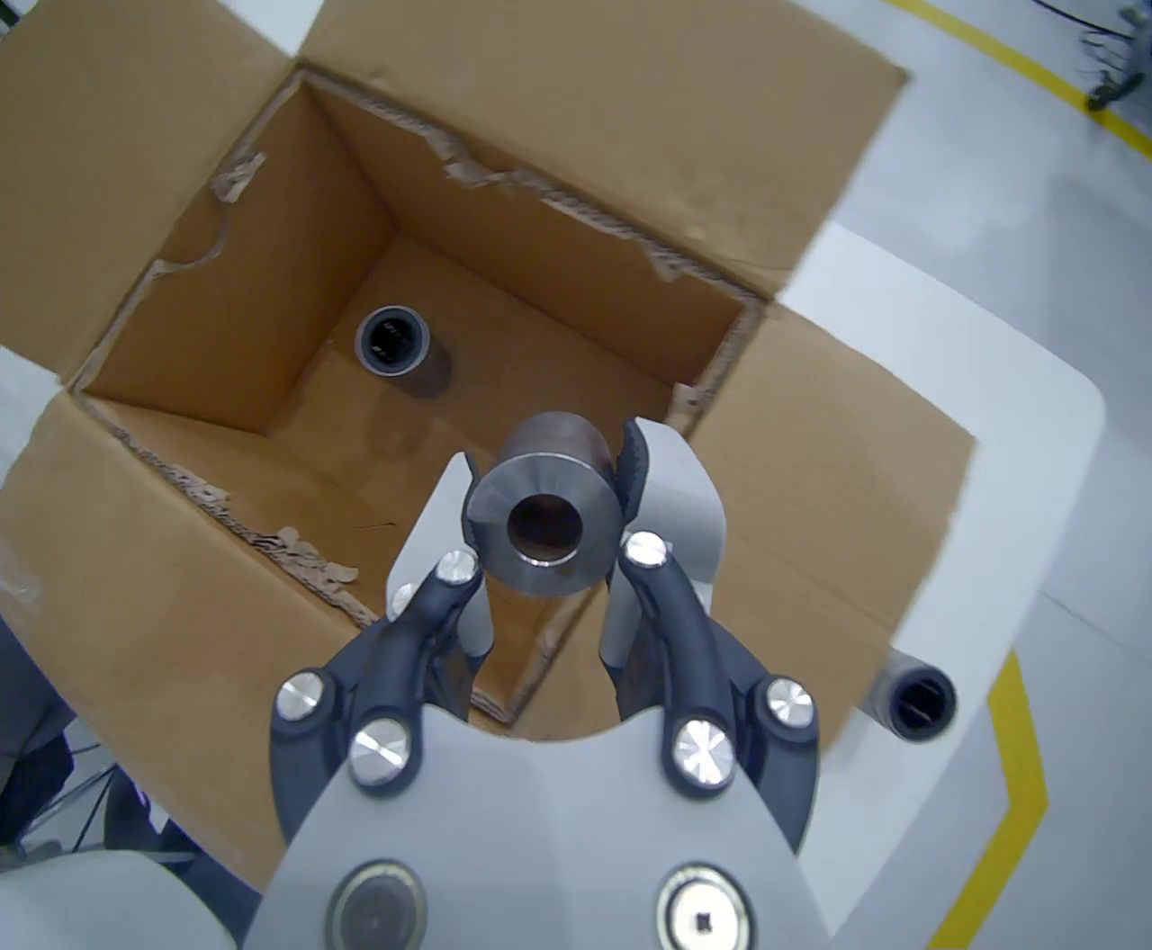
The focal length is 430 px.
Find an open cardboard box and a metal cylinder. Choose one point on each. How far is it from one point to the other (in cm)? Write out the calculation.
Open cardboard box: at (558, 298), depth ≈ 32.1 cm
Metal cylinder: at (547, 531), depth ≈ 10.2 cm
Offset across the image ≈ 13.9 cm
Depth offset = 32.1 − 10.2 = 21.9 cm
Straight-line distance = √(offset across the image² + depth offset²) = √(13.9² + 21.9²) = 25.9 cm
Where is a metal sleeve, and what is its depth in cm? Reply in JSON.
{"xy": [583, 505], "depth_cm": 9.5}
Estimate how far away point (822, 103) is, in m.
0.182
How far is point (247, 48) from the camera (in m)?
0.219
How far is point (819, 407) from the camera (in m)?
0.192
